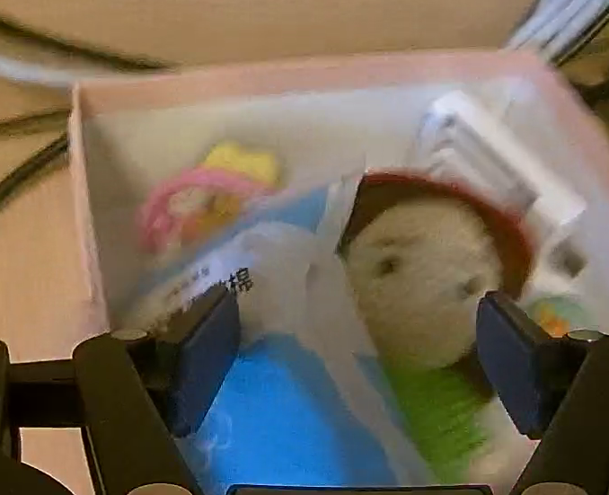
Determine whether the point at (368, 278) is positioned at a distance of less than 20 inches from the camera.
yes

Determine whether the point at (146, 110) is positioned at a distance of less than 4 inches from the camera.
no

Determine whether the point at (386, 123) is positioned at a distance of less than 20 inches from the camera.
yes

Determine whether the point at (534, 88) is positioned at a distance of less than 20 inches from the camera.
yes

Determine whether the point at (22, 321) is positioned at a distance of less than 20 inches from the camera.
yes

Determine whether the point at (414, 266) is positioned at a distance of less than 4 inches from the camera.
no

